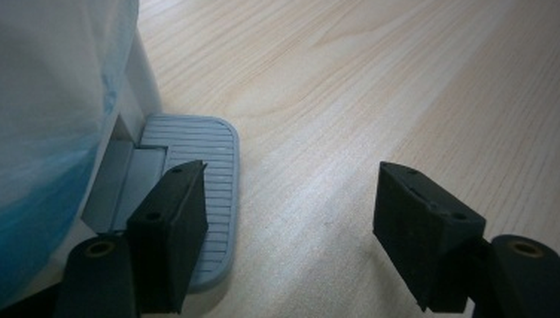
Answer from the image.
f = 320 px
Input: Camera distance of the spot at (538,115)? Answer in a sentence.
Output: The camera is 15.2 cm from the spot at (538,115).
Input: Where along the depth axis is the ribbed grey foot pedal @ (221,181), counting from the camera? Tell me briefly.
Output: 11.8 cm from the camera.
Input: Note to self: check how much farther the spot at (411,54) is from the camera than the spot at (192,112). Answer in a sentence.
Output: It's 2.6 cm farther away.
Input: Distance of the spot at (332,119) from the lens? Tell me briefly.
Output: 15.0 cm, roughly.
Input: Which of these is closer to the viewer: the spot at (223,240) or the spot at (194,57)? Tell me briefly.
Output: Should be the spot at (223,240).
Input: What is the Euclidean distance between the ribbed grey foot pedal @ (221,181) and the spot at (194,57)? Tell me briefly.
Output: About 9.3 cm apart.
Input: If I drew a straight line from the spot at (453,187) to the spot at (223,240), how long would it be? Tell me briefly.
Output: Estimated: 9.1 cm.
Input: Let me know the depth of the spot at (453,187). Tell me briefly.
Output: Estimated at 12.9 cm.
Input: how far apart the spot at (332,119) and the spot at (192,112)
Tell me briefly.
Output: ~6.6 cm
